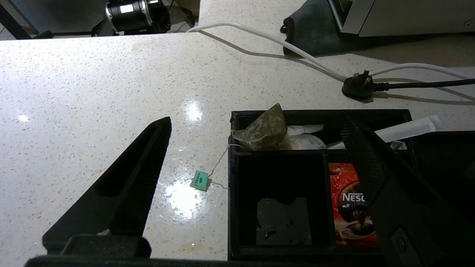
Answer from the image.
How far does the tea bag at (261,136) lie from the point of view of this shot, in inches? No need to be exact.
8 in.
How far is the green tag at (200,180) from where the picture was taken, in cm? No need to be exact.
Maybe 27 cm.
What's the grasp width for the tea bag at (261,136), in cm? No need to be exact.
4 cm or so.
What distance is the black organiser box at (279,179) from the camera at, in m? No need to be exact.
0.24 m, roughly.
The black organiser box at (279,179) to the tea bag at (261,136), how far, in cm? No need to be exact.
Straight line: 7 cm.
